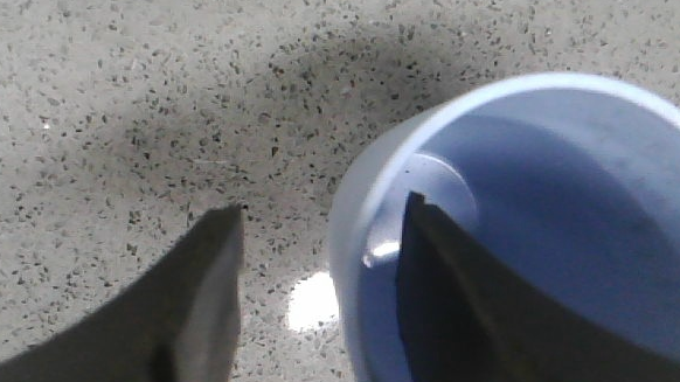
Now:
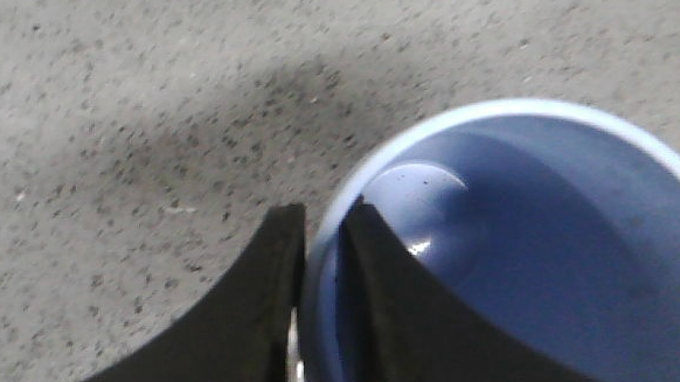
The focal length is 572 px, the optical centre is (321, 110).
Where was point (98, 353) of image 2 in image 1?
hidden
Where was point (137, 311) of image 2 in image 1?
hidden
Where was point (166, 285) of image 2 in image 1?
hidden
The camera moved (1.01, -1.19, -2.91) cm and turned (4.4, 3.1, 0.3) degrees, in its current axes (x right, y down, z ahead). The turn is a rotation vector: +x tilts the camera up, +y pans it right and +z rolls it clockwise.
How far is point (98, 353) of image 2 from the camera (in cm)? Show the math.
Match in image 1: hidden, so can't triangulate
Estimated depth ~ 21.3 cm
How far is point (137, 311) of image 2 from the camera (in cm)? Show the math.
Match in image 1: hidden, so can't triangulate
Estimated depth ~ 21.7 cm
